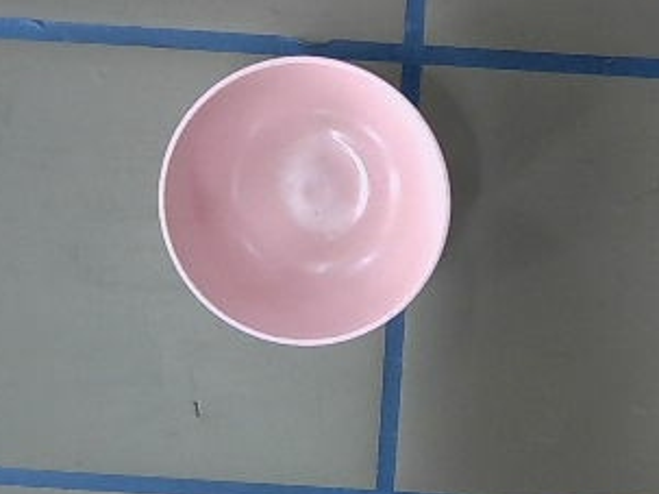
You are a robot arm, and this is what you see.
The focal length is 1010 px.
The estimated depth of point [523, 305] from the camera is twenty-one inches.
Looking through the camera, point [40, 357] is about twenty-two inches away.
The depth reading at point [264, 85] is nineteen inches.
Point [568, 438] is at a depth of twenty-one inches.
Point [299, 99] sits nineteen inches from the camera.
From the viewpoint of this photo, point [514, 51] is twenty inches away.
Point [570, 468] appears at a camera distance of twenty-one inches.
